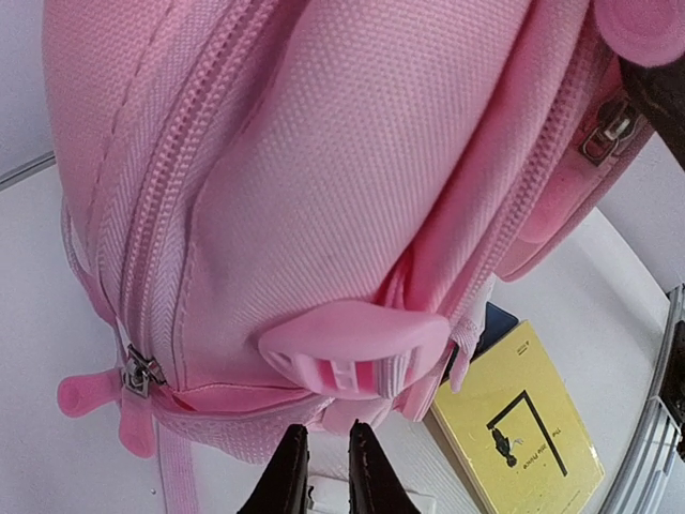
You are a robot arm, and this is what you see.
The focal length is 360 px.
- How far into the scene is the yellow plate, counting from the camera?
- Yellow plate not found
- Distance from the end of the fingers to the pink strap buckle, please.
- ~1.4 in
